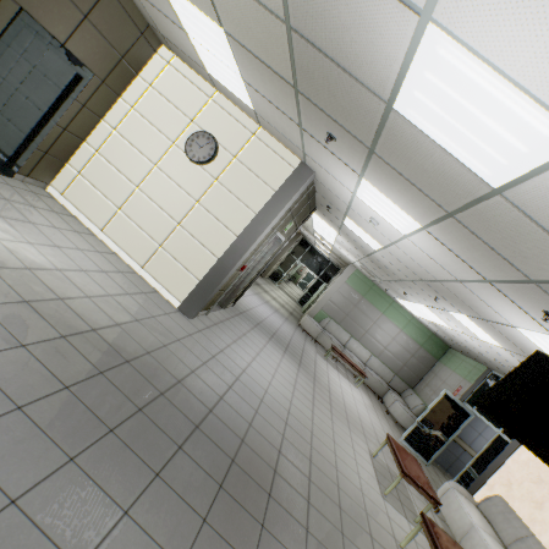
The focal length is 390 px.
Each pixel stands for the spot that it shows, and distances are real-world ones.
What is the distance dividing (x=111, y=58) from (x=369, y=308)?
12331mm

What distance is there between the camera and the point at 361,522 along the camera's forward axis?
4932mm

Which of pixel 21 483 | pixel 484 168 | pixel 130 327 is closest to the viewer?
pixel 21 483

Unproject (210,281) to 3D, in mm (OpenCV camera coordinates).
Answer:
(-1080, 123, 6705)

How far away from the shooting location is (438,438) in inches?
429

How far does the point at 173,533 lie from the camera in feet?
8.86

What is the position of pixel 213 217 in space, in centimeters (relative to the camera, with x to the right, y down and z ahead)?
(-105, -99, 674)

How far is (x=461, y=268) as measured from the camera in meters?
5.05

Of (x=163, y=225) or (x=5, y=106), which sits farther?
(x=163, y=225)

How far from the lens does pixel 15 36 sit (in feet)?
15.8

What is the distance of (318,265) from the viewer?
23805 millimetres

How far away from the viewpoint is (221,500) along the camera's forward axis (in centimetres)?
336

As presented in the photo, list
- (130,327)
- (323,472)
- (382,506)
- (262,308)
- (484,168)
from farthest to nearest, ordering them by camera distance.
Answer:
(262,308)
(382,506)
(323,472)
(130,327)
(484,168)

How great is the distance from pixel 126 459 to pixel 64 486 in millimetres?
590

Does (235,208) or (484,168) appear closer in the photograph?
(484,168)

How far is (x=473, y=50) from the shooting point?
1884 mm

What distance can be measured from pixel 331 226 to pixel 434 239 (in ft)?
19.4

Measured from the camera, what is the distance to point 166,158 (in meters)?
6.85

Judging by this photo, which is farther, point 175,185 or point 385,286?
point 385,286

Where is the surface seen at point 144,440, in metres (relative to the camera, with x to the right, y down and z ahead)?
(-1.08, 1.39, 3.30)

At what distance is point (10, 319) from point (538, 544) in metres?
8.05

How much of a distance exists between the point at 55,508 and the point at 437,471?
11.7m

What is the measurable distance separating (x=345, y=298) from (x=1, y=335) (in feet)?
44.5
